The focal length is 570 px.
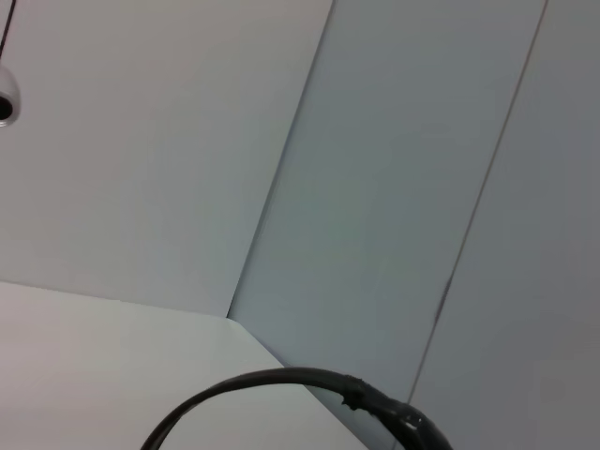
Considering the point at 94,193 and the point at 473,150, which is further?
the point at 94,193

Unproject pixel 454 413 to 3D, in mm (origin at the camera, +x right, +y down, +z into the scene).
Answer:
(147, 187, 570)

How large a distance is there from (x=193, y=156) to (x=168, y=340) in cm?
27.0

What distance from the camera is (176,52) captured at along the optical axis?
0.784m

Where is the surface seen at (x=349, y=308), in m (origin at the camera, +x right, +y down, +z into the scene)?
(0.054, 0.105, 0.719)

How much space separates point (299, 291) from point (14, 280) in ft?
1.236

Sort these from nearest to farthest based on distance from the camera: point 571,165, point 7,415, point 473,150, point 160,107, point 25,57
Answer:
1. point 7,415
2. point 571,165
3. point 473,150
4. point 25,57
5. point 160,107

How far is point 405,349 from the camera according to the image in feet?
2.084

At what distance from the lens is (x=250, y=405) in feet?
2.035

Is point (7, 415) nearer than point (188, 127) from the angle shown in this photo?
Yes

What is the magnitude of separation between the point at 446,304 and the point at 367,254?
13.9cm

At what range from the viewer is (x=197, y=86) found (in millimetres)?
811

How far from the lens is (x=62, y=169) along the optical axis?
0.750 m

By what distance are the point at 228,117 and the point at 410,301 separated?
1.297 ft

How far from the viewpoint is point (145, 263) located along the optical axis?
838mm

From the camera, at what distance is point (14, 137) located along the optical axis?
71.4 cm

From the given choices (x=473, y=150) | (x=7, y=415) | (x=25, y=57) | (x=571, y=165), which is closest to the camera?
(x=7, y=415)

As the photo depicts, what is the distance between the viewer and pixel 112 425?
486 mm

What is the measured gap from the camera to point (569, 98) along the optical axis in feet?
1.769

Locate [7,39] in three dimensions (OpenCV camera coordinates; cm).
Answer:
(-35.8, -22.3, 68.5)

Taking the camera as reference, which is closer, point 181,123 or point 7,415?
point 7,415

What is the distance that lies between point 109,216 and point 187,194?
0.114 m

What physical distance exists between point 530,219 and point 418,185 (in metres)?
0.154
